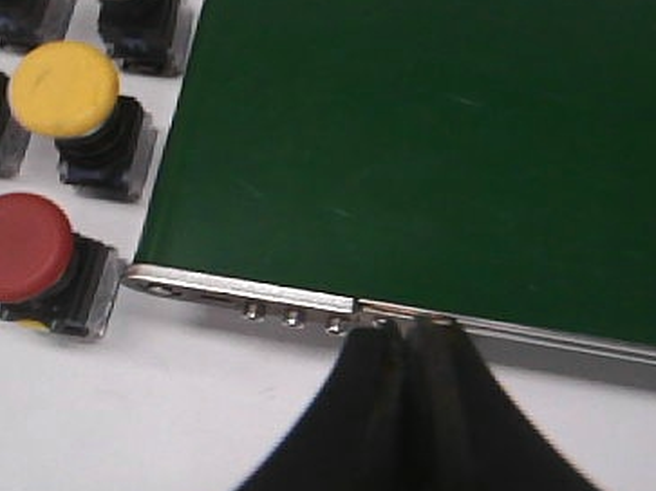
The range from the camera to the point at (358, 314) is 12.0 in.
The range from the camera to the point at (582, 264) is 11.8 in.
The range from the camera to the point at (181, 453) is 14.1 in.
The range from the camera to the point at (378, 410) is 3.8 in.
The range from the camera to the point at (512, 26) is 12.9 in.
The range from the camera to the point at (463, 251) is 11.9 in.
